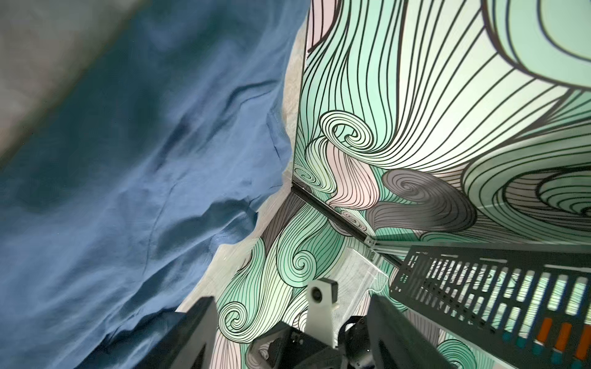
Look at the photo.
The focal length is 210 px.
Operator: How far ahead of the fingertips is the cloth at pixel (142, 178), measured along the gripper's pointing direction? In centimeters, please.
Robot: 4.3 centimeters.
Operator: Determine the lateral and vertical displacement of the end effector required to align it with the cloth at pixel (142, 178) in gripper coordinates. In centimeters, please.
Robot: Left by 8.4 centimeters and up by 3.9 centimeters.
